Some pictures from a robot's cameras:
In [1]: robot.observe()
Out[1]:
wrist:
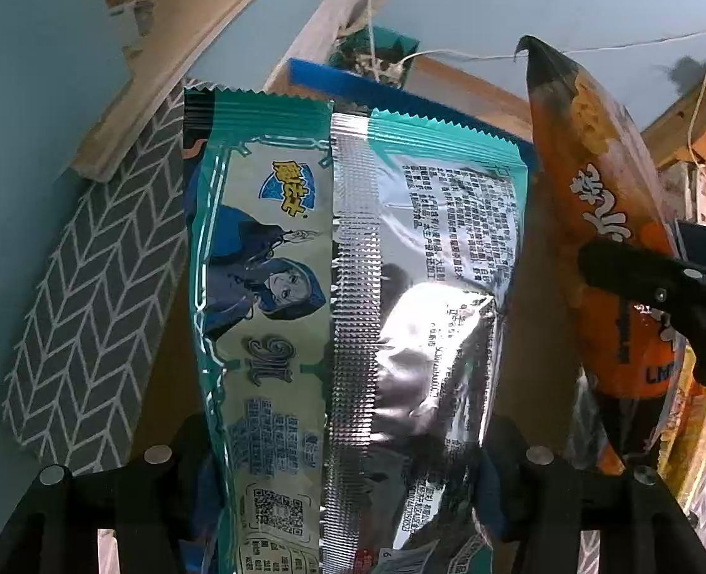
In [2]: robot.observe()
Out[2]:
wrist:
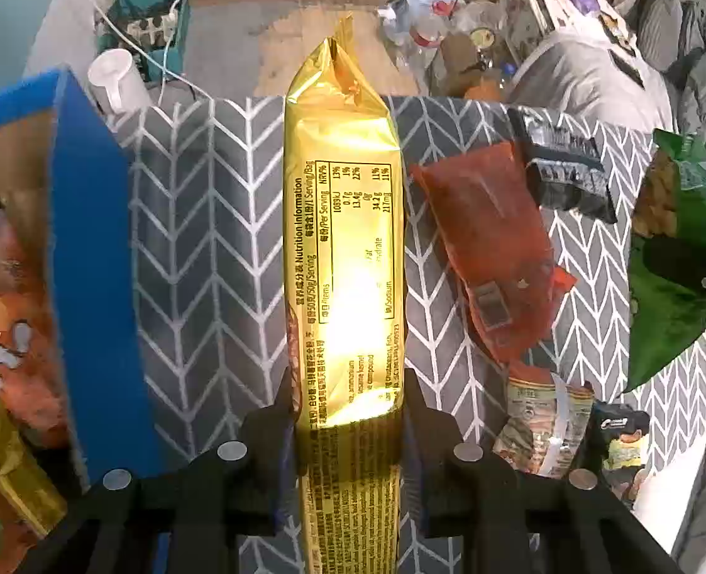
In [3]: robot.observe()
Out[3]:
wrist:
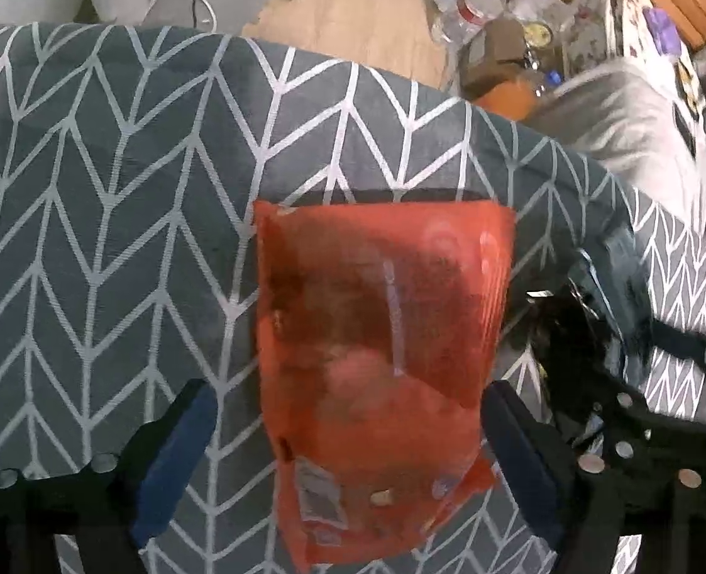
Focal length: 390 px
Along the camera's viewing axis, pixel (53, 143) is 107 mm out.
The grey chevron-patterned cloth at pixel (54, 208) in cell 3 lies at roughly 110 mm from the camera.
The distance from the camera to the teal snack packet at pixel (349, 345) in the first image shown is 79 mm.
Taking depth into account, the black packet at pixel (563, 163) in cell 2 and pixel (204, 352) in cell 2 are 293 mm apart.
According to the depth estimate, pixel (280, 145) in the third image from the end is 87 mm from the camera.
